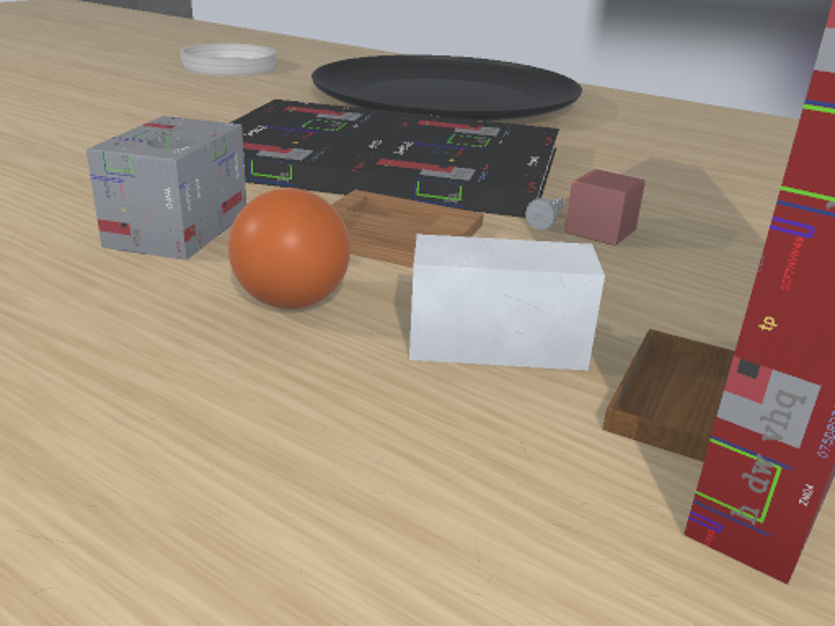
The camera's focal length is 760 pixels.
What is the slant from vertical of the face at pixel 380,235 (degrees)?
90
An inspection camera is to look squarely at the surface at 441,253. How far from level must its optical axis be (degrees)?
90
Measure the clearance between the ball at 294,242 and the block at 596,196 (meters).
0.16
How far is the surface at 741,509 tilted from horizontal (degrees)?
90
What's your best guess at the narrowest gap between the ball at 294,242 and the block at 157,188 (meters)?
0.05
